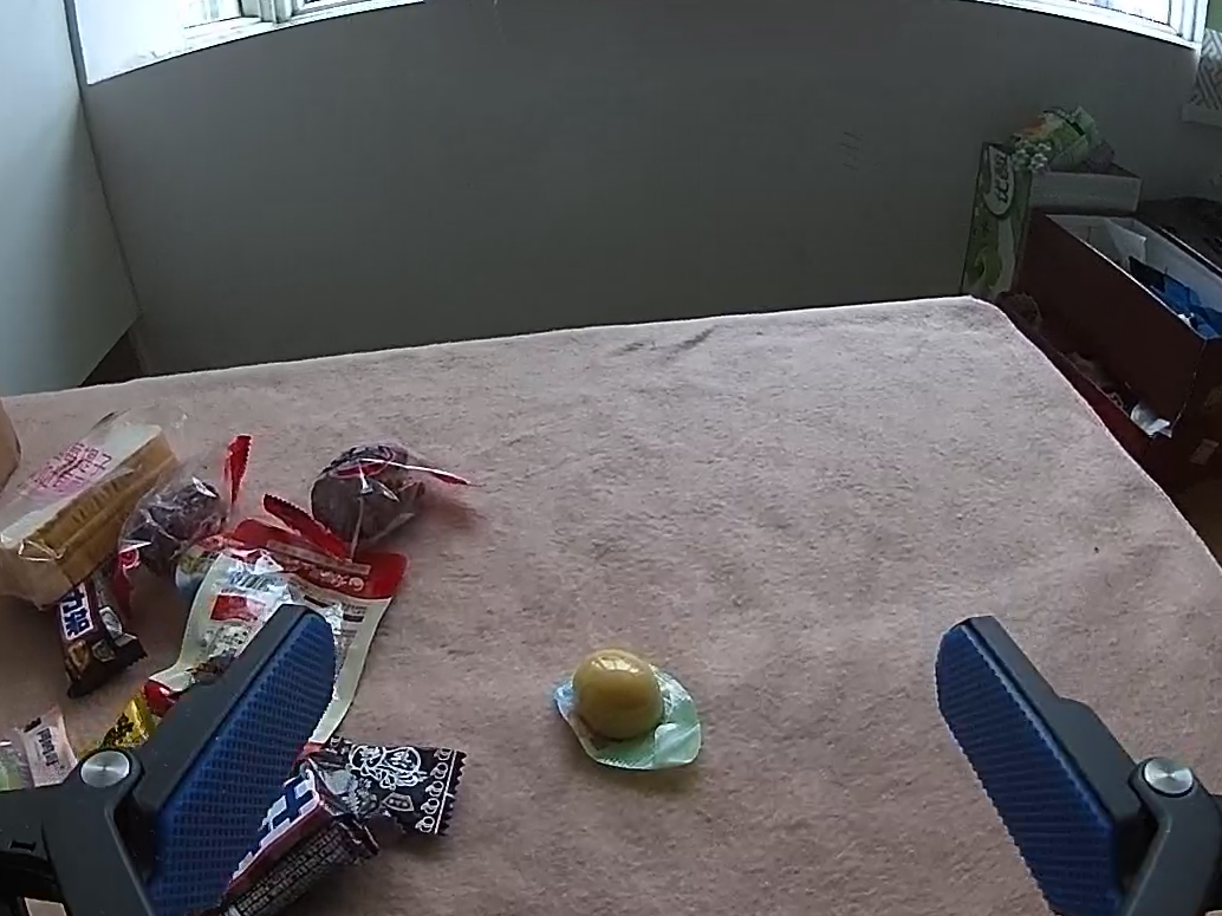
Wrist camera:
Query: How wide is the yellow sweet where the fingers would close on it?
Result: It measures about 2.5 cm.
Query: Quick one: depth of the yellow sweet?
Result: About 20.4 cm.
